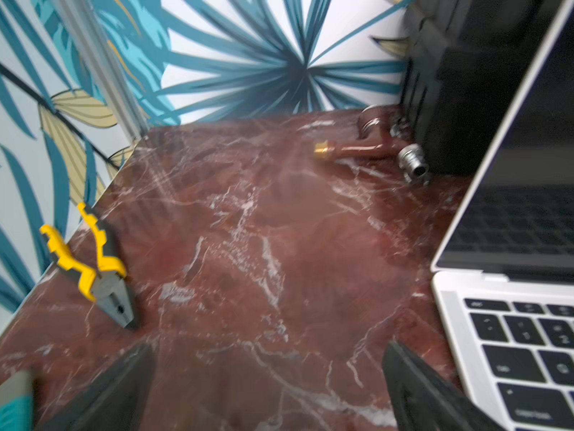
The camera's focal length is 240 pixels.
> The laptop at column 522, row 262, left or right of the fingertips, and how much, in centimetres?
Looks like 16.9cm to the right.
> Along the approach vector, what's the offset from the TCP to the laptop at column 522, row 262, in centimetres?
I'd say 6.6cm.
